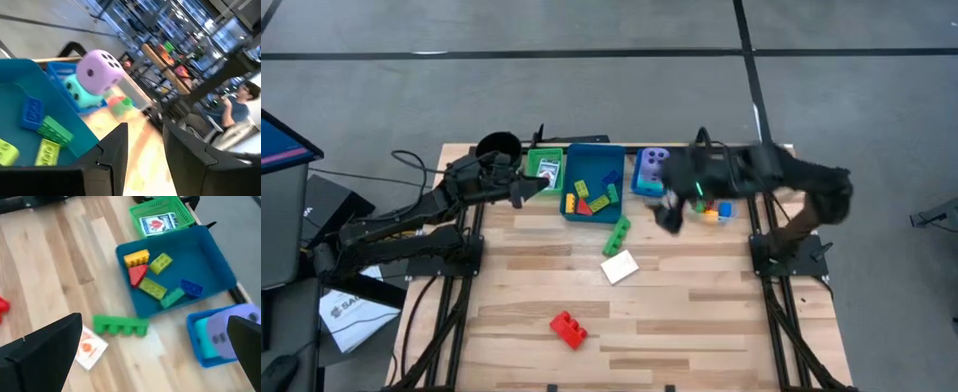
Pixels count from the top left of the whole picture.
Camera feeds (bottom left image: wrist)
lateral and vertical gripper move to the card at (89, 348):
0.114 metres left and 0.217 metres down
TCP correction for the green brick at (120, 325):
0.049 metres left and 0.183 metres down
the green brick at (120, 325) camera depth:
0.452 metres
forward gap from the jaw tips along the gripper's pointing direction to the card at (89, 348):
0.263 metres
